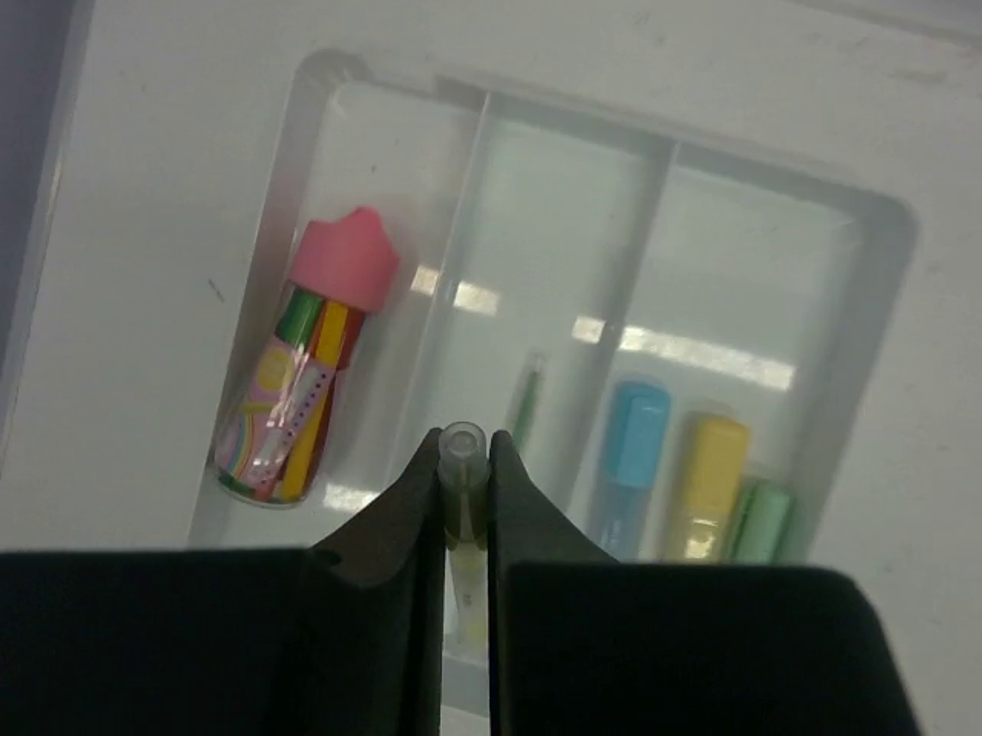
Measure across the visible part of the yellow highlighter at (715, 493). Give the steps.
Real size ~ 2.4 cm
Edges: (681, 485), (735, 498)
Size in the image = sqrt((735 - 681)**2 + (498 - 485)**2) = 56 px
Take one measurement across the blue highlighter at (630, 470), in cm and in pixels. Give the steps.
Real size ~ 2.6 cm
Edges: (600, 464), (656, 475)
Size in the image = sqrt((656 - 600)**2 + (475 - 464)**2) = 57 px
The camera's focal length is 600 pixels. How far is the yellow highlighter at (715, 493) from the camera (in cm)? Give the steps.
Depth = focal length * real size / size in the image = 600 * 2.4 / 56 = 25.7 cm
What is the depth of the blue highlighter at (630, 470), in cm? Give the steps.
Depth = focal length * real size / size in the image = 600 * 2.6 / 57 = 27.4 cm
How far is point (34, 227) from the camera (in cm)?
29.6
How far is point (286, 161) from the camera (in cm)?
25.9
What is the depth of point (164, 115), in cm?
28.4
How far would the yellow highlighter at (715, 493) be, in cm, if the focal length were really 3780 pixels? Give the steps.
Depth = focal length * real size / size in the image = 3780 * 2.4 / 56 = 162.0 cm
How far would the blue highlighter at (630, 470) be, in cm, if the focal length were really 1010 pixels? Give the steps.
Depth = focal length * real size / size in the image = 1010 * 2.6 / 57 = 46.1 cm
